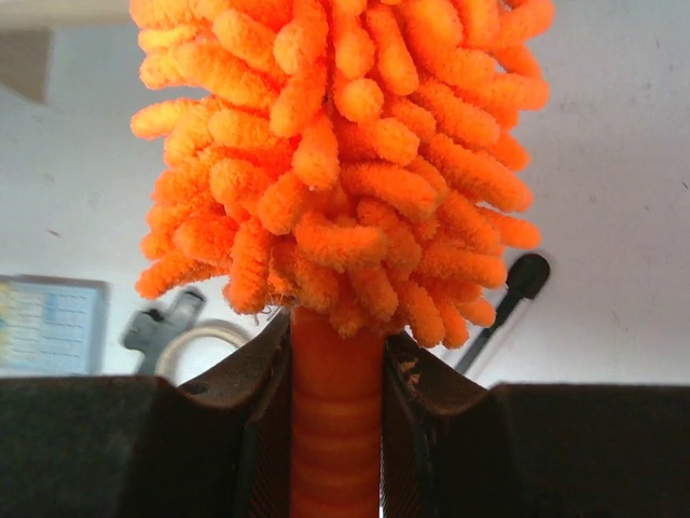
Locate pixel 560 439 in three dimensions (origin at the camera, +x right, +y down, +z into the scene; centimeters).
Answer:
(1.6, 1.3, 3.2)

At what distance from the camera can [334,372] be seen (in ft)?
0.34

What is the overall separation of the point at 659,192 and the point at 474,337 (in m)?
0.18

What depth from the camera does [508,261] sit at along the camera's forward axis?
0.33m

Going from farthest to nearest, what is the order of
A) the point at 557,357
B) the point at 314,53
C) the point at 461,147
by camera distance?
1. the point at 557,357
2. the point at 461,147
3. the point at 314,53

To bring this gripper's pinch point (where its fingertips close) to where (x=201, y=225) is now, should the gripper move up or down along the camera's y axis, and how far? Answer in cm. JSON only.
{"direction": "up", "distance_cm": 2.5}

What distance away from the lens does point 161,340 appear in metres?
0.37

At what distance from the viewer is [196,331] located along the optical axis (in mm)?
363

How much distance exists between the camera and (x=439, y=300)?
107 mm

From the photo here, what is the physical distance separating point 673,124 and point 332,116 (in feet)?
1.16

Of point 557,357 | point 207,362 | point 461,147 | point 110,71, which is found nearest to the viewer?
point 461,147

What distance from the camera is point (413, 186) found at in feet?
0.28

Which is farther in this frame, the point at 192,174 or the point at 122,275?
the point at 122,275

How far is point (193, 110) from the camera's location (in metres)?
0.09

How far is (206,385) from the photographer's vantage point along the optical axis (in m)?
0.08

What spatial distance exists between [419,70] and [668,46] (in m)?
0.35

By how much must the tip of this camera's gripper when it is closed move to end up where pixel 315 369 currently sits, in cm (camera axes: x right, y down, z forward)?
(-0.5, 0.8, -4.6)

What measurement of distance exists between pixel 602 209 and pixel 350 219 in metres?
0.31

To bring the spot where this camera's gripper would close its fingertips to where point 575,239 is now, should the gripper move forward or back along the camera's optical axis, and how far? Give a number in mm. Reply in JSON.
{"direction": "forward", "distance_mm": 177}

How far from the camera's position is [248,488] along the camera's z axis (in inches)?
2.48

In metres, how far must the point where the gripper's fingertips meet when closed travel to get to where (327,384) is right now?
0.05

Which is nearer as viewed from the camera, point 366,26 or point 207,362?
point 366,26

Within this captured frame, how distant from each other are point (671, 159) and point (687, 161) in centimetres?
1.1

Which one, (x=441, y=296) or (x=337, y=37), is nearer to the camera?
(x=337, y=37)

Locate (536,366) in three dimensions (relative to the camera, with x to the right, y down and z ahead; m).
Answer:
(0.146, 0.078, 0.323)

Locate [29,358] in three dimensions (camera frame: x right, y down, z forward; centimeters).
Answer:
(-28.5, 8.6, 38.3)

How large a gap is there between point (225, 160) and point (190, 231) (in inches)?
0.63
